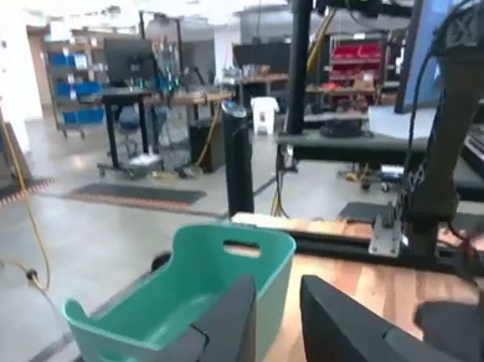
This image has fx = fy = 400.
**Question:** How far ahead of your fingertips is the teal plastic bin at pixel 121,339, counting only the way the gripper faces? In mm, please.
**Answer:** 195 mm

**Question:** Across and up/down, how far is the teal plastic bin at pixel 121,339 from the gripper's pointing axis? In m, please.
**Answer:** Left: 0.116 m and down: 0.160 m

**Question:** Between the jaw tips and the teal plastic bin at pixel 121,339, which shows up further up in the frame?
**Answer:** The jaw tips

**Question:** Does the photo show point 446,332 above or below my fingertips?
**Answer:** Below

